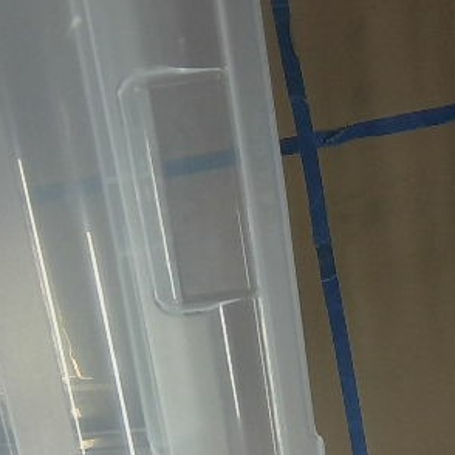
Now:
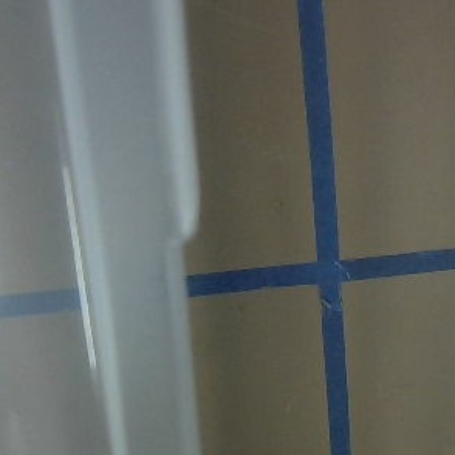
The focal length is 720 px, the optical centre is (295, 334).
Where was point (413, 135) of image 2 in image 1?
out of view
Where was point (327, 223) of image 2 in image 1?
out of view
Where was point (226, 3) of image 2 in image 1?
out of view
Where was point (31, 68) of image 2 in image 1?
out of view
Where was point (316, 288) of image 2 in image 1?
out of view
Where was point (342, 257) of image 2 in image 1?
out of view
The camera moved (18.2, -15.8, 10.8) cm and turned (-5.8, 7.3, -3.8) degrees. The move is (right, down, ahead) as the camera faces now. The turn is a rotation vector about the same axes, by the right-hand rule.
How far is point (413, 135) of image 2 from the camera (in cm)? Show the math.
Same point in image 1: out of view, so can't triangulate
Depth by eye ≈ 30.1 cm
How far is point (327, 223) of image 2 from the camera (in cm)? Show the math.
Same point in image 1: out of view, so can't triangulate
Depth by eye ≈ 31.1 cm
